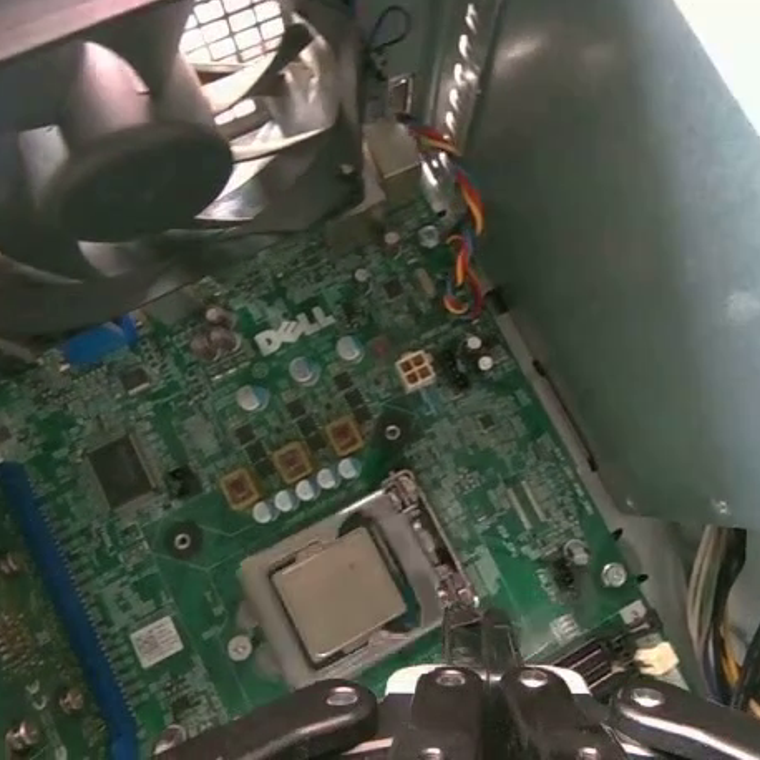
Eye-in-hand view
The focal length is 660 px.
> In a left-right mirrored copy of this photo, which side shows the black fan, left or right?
right
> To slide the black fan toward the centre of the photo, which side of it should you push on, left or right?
left
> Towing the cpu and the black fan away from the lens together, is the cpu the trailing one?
no
